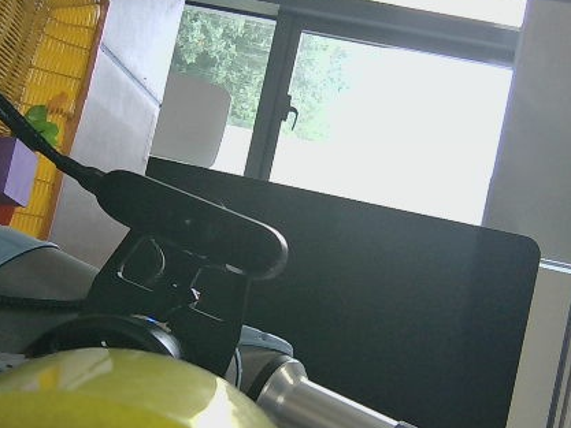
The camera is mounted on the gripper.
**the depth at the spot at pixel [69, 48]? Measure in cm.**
~78.7 cm

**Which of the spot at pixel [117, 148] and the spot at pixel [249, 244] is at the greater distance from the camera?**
the spot at pixel [117, 148]

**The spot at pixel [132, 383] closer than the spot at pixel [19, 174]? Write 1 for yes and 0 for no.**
1

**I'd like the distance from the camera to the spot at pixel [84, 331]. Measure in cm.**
~27.9 cm

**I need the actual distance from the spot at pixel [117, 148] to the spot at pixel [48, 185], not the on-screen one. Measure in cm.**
~38.0 cm

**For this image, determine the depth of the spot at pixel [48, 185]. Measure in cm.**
~77.1 cm

